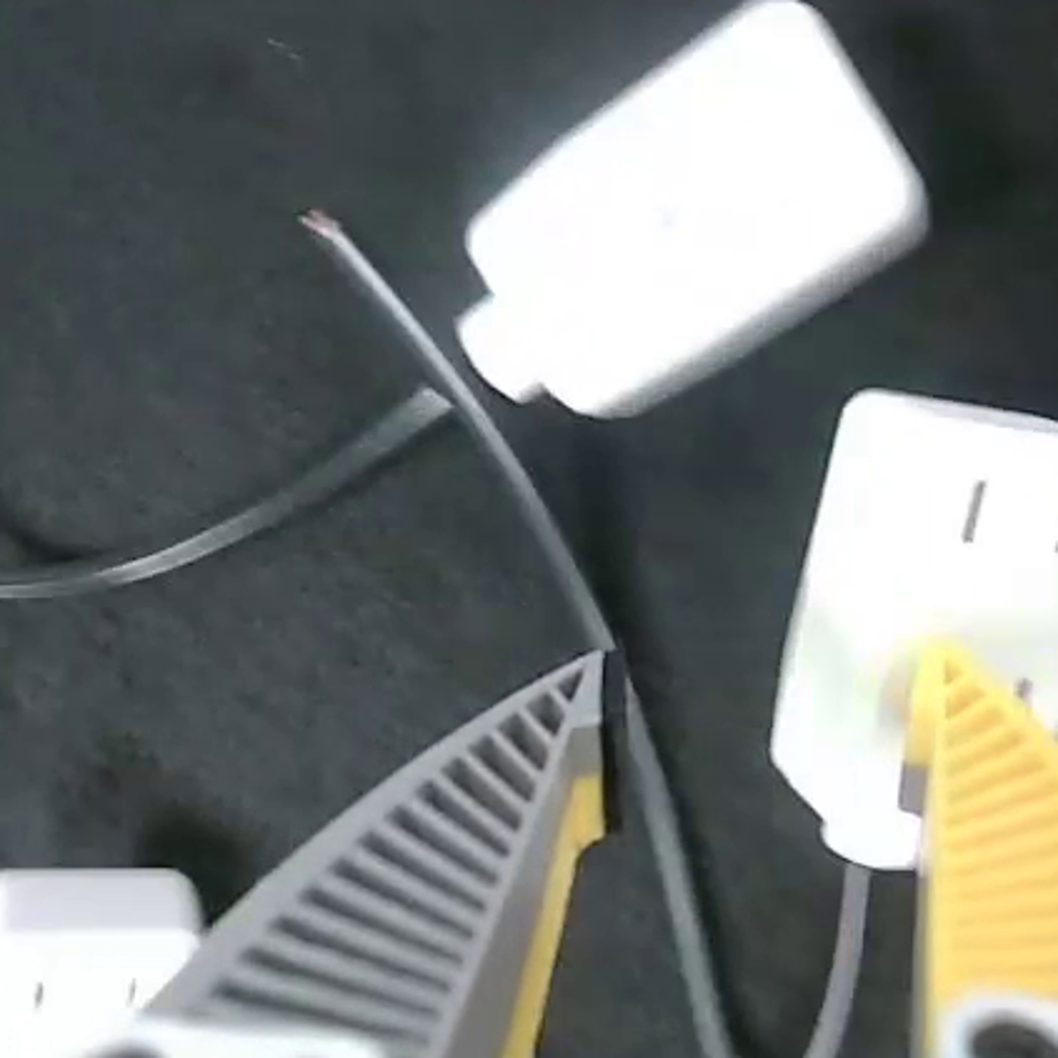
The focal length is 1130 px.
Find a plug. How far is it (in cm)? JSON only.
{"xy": [746, 183], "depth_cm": 12.9}
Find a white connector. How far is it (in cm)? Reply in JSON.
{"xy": [969, 521], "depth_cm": 12.2}
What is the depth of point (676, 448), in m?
0.155
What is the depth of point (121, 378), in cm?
17.6
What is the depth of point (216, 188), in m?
0.169
